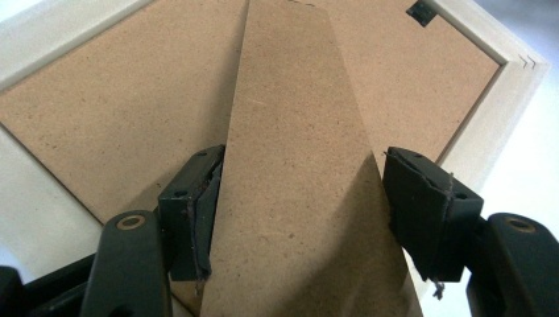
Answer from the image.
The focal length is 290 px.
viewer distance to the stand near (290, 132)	9.7 centimeters
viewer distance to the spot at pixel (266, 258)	7.4 centimeters
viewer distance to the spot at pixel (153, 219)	6.6 centimeters
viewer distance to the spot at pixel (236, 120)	9.8 centimeters
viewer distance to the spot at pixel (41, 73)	13.4 centimeters
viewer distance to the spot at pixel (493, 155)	16.7 centimeters
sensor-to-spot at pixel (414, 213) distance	7.9 centimeters
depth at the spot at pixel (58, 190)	12.1 centimeters
